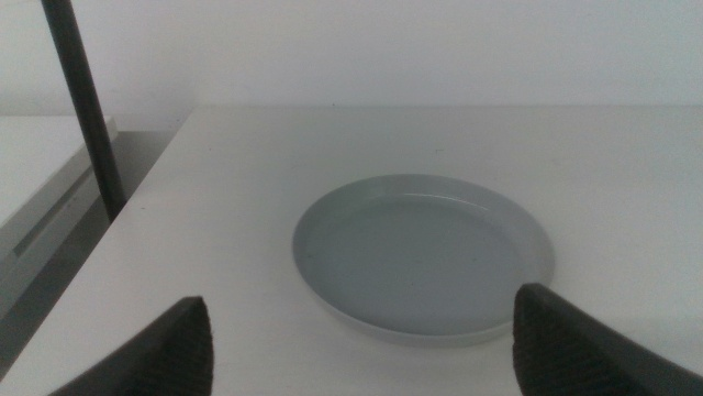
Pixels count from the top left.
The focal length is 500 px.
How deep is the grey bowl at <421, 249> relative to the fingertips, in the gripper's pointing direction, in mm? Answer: 245mm
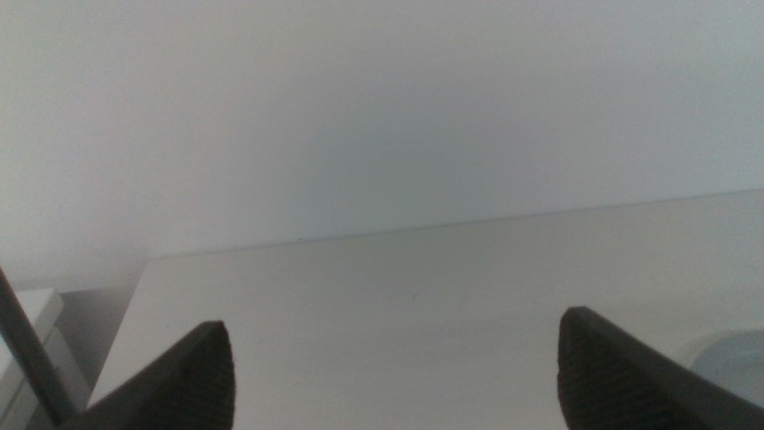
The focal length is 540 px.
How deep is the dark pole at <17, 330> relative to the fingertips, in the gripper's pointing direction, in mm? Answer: 224mm
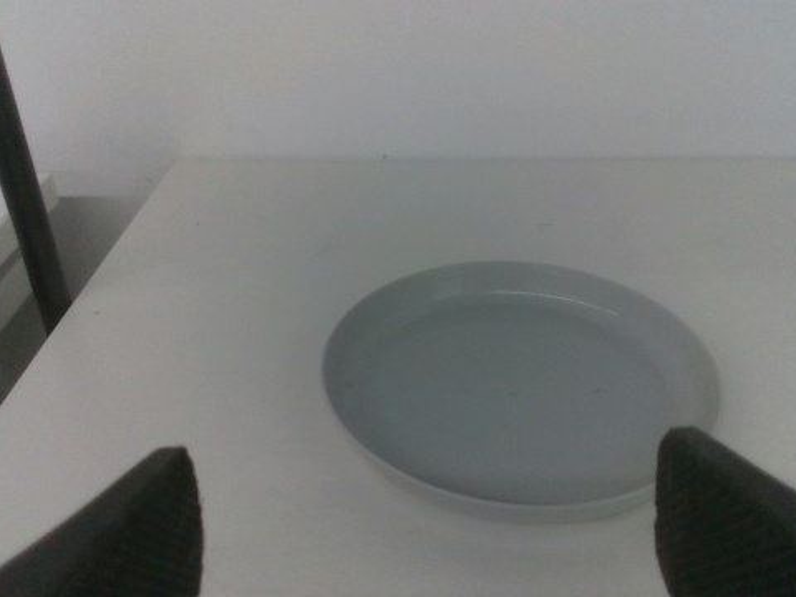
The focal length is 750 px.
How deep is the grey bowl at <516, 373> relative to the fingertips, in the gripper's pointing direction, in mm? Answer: 247mm
